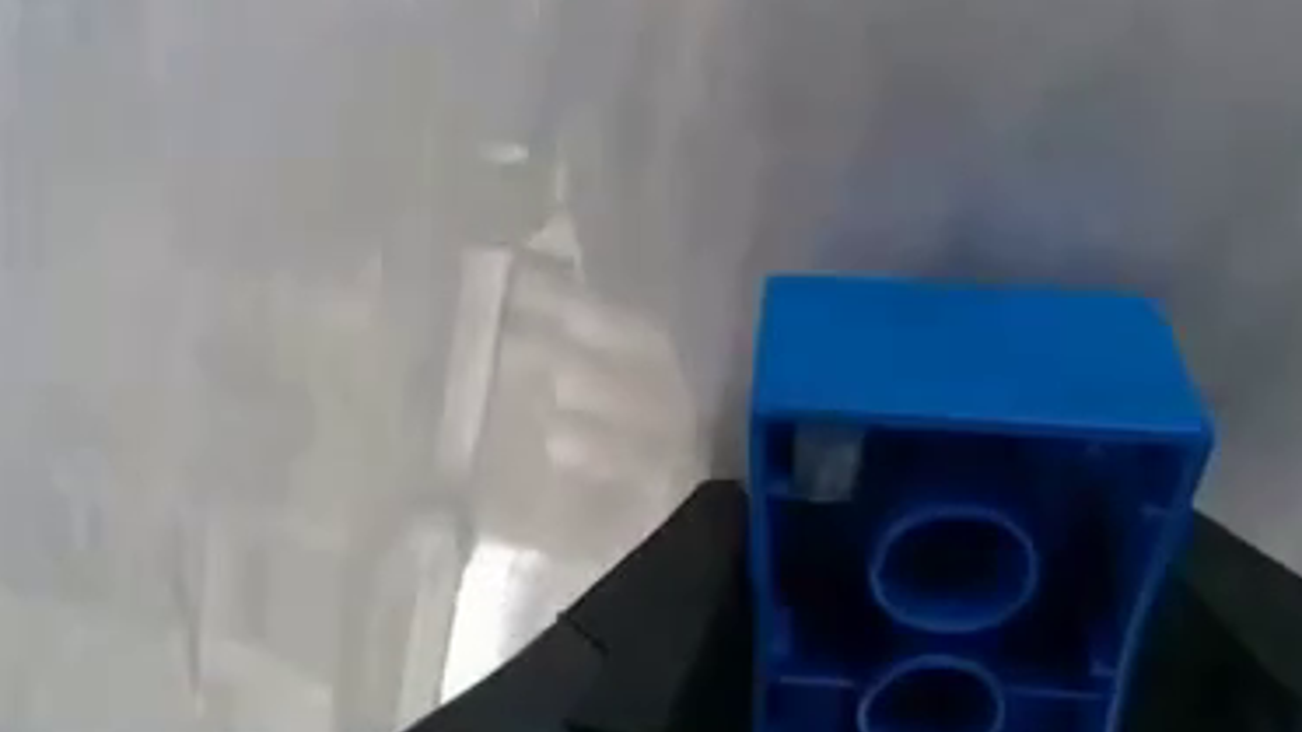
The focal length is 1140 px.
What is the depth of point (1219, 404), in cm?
10.4
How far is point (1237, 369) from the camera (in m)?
0.102
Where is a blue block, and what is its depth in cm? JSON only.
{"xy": [978, 422], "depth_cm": 7.7}
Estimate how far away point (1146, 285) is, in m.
0.098
